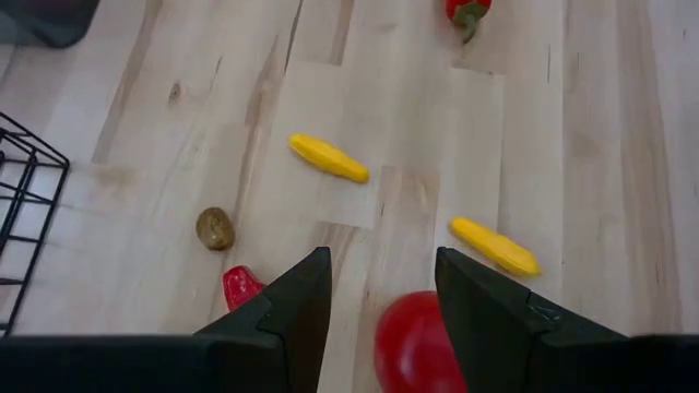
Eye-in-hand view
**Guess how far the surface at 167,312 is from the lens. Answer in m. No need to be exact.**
0.24 m

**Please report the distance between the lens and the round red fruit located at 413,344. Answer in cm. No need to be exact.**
18 cm

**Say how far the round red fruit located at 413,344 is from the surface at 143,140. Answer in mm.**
243 mm

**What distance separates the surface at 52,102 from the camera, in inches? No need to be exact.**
11 in

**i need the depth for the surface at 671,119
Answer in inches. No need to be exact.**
11 in

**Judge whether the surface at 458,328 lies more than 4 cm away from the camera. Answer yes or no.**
Yes

